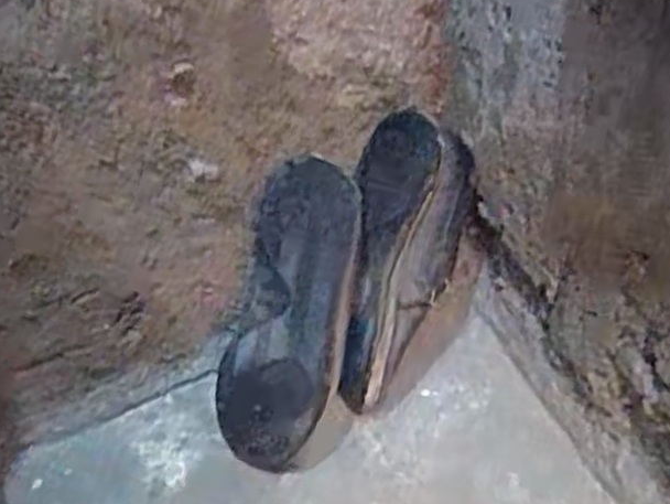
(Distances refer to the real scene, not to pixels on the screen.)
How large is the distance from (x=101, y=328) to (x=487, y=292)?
387 mm

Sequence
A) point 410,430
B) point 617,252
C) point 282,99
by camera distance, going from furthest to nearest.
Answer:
point 410,430
point 282,99
point 617,252

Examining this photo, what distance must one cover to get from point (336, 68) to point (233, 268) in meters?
0.221

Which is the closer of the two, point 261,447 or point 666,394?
point 666,394

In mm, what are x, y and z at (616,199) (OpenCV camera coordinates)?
(200, -38, 602)

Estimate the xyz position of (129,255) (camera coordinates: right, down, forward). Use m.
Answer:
(-0.181, 0.003, 0.754)

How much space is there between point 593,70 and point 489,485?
0.391 meters

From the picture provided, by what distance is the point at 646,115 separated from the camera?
1.788 feet

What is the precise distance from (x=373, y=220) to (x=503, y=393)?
237 mm

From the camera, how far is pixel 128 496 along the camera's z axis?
80.4 cm

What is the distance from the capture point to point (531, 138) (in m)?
0.677

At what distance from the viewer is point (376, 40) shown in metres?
0.719

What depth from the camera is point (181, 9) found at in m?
0.629

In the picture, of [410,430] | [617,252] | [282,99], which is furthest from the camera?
[410,430]

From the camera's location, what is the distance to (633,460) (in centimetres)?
72.7

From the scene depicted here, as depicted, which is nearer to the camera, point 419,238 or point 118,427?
point 419,238

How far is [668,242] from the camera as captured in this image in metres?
0.564

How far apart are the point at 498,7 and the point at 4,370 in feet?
1.743

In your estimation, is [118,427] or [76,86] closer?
[76,86]

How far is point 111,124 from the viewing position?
0.666 metres

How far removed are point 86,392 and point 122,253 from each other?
0.555ft

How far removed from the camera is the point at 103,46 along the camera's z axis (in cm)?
62.4

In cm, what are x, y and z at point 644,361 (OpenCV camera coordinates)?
(23.3, 8.2, 63.8)
